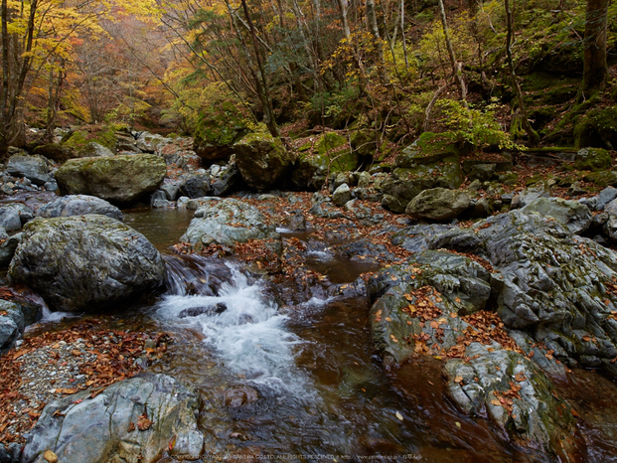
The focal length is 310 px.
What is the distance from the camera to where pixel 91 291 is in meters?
5.03

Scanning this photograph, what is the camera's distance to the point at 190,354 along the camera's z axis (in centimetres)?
454

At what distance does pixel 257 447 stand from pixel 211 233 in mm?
5719

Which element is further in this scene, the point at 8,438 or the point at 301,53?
the point at 301,53

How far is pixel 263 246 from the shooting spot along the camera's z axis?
8022 mm

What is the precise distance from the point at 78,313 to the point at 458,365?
5803 mm

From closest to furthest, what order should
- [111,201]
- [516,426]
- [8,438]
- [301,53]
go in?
[8,438]
[516,426]
[111,201]
[301,53]

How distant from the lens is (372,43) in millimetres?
12172

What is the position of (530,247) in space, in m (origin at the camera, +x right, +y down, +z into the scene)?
(3.63, 0.27, 5.32)

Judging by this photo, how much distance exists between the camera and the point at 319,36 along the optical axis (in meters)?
17.1

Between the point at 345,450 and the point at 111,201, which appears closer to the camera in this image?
the point at 345,450

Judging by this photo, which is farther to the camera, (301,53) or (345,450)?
(301,53)

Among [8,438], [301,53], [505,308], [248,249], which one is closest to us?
[8,438]

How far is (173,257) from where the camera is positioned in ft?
22.7

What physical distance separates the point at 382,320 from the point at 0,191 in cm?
1454

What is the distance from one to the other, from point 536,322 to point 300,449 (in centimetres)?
383

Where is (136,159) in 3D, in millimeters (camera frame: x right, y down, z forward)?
(-7006, -2930, 12519)

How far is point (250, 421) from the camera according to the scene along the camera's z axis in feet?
11.5

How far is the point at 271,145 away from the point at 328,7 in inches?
401

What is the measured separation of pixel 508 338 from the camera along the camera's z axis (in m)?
4.73

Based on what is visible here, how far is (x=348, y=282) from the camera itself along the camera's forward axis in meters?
6.90

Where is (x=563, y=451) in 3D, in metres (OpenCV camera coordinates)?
(2.56, 2.21, 3.27)

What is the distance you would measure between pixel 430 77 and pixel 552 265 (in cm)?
1090
